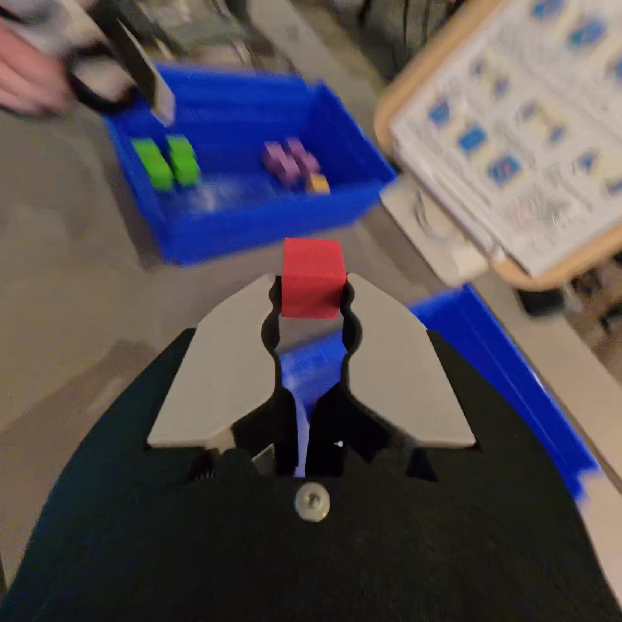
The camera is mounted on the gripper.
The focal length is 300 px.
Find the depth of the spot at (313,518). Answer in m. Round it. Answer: Around 0.05 meters.
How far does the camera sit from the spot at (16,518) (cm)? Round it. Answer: Close to 22 centimeters.
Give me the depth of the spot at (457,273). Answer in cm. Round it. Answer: I'd say 49 centimeters.
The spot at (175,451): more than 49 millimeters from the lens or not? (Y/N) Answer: Y
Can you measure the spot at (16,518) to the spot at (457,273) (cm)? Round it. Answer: Somewhere around 56 centimeters.
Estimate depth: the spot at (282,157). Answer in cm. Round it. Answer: Somewhere near 43 centimeters.
